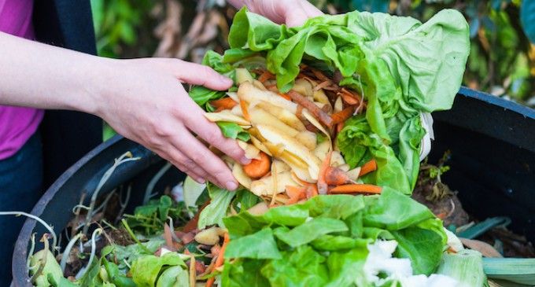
How wide is the shredded carrot at (356, 189), so I know how far to open the claw? Answer in m.

0.01

how long the leafy green at (375, 72) is? Answer in m.

0.29

Give an estimate of the overall length of the shredded carrot at (356, 189). Answer in m.

0.06

Camera-to-leafy green at (375, 72) range? Answer in m.

1.28

Depth reading at the orange carrot peel at (322, 174)? Answer in m.

1.30

